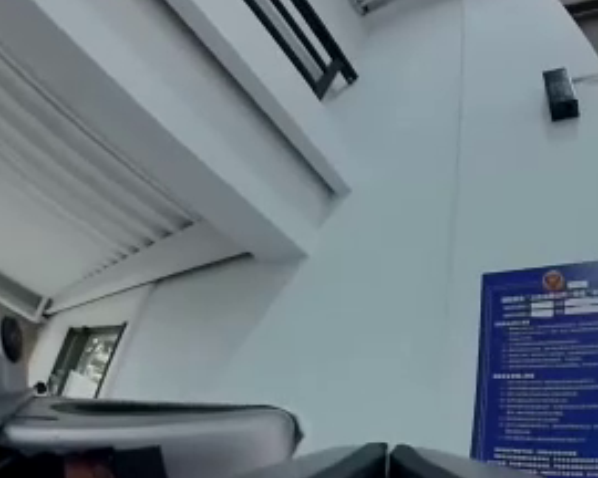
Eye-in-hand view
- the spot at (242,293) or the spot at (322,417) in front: The spot at (322,417).
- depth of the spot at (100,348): 317.0 centimetres.
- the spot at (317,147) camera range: 112.6 centimetres.
